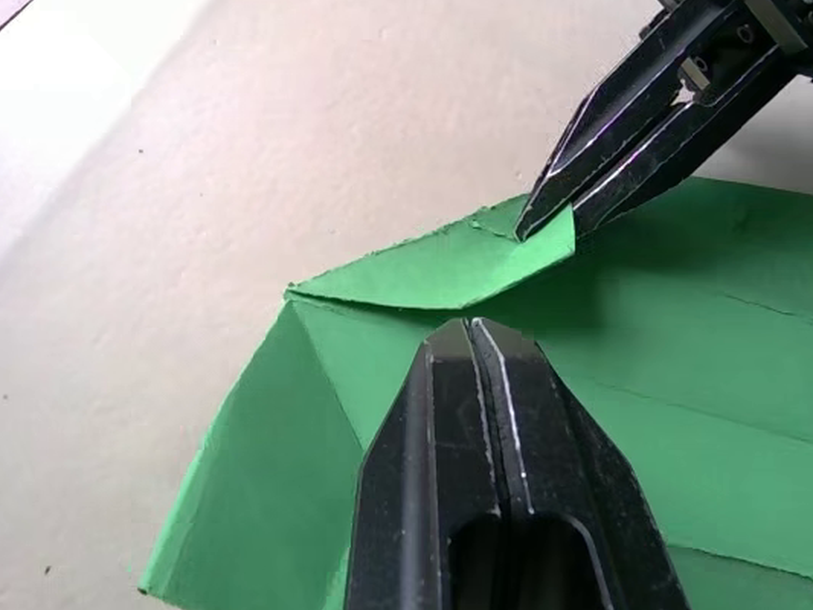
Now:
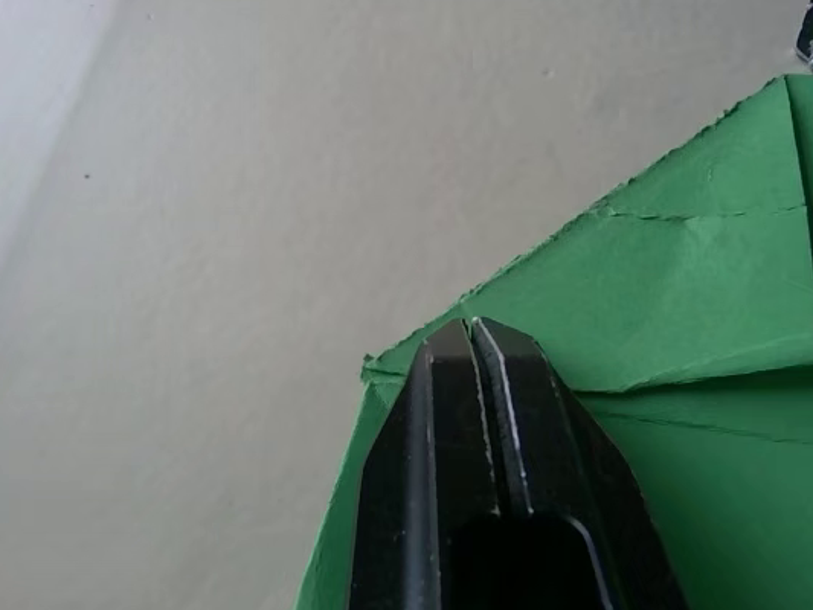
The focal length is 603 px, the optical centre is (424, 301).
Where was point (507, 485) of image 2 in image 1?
on the gripper
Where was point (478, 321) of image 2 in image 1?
on the gripper
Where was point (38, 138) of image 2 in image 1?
[111, 121]
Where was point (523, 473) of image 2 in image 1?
on the gripper
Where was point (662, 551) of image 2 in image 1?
on the gripper
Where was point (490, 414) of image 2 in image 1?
on the gripper
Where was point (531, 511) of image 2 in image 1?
on the gripper
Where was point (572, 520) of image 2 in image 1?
on the gripper
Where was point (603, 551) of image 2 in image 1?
on the gripper
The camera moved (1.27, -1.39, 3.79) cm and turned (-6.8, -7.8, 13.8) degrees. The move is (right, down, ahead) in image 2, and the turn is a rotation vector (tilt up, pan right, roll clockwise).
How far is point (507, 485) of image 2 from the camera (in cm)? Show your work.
In image 1: it moves with the camera, so can't triangulate
Depth ~ 6.2 cm
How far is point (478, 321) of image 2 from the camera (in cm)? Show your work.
In image 1: it moves with the camera, so can't triangulate
Depth ~ 9.2 cm
